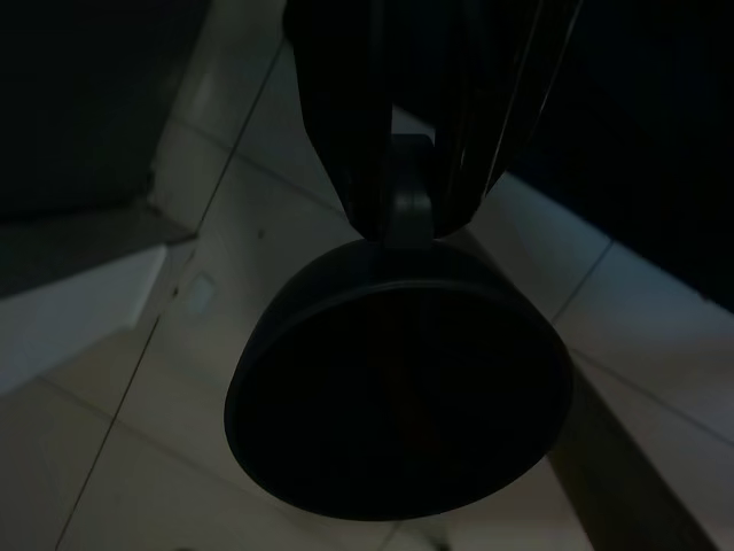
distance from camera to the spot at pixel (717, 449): 33.1 inches.
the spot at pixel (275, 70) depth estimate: 24.5 inches.
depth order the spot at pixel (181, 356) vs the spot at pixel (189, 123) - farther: The spot at pixel (181, 356).
